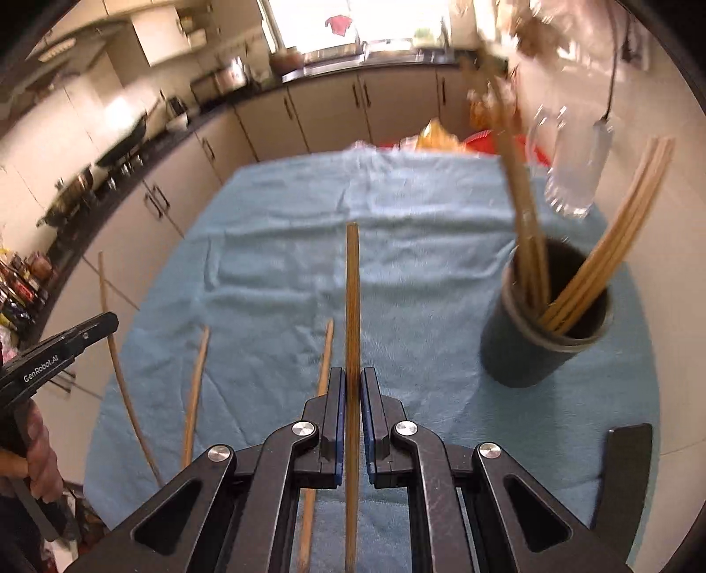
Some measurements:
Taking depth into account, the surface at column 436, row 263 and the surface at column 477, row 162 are 9.8 inches apart.
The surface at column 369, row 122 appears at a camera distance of 45.2 inches.
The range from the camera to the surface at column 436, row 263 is 10.8 inches.
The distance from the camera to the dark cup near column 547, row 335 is 4.7 inches.
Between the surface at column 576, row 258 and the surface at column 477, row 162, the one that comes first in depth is the surface at column 576, row 258.
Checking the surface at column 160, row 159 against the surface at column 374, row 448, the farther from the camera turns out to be the surface at column 160, row 159.
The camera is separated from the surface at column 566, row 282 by 5.9 inches.
